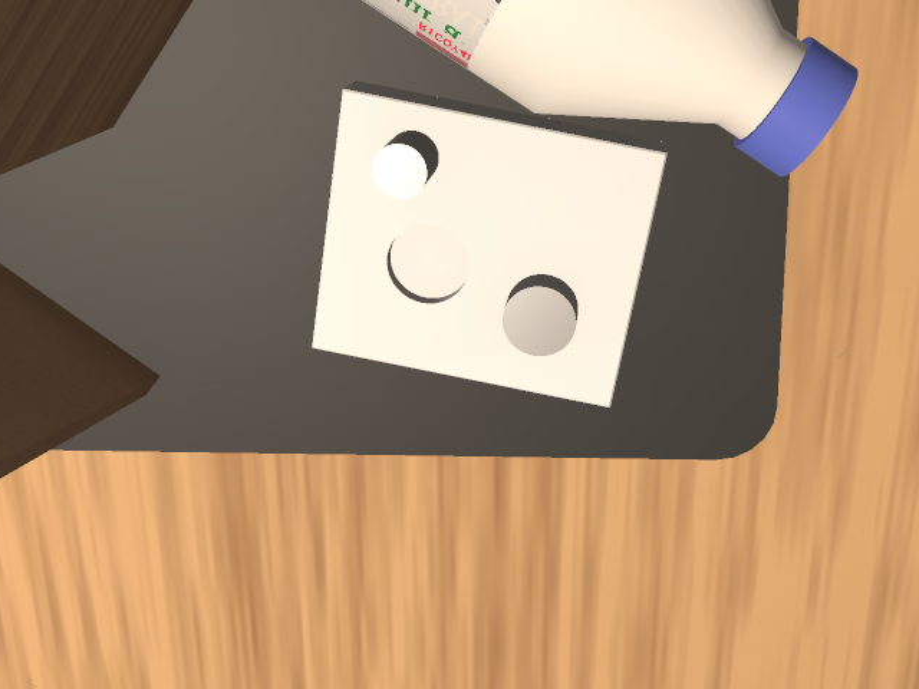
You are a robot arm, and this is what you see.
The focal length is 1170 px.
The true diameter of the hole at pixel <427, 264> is 22 millimetres.
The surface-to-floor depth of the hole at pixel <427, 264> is 5 millimetres.
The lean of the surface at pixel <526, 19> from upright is 65°.
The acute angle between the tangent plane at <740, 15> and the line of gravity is 47°.
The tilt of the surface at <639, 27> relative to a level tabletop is 30°.
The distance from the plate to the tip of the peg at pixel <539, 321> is 11 millimetres.
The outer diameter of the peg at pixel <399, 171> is 14 millimetres.
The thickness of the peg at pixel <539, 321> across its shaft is 19 millimetres.
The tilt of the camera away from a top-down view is 22°.
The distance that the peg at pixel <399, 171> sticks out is 18 millimetres.
